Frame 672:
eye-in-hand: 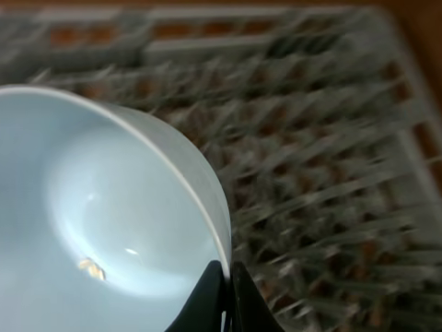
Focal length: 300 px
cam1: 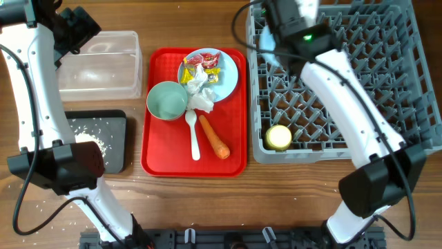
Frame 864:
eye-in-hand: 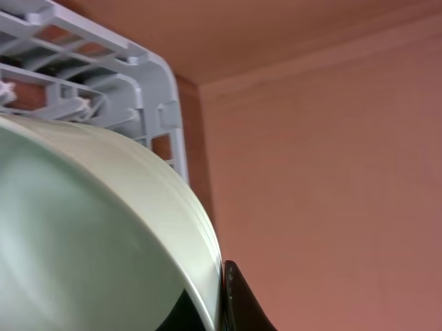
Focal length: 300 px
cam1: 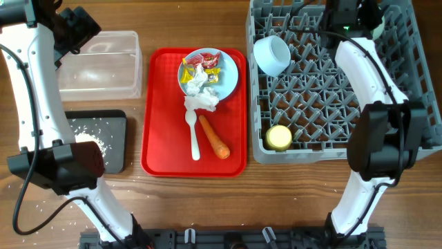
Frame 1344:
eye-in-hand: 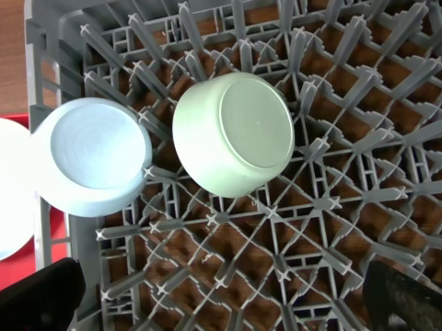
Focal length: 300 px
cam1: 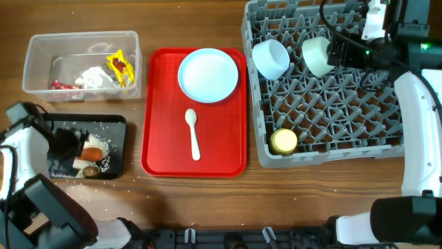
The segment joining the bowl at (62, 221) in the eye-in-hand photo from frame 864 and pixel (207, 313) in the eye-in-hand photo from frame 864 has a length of 0.092 m.
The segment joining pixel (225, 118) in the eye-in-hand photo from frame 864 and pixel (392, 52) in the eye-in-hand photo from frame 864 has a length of 0.262 m.
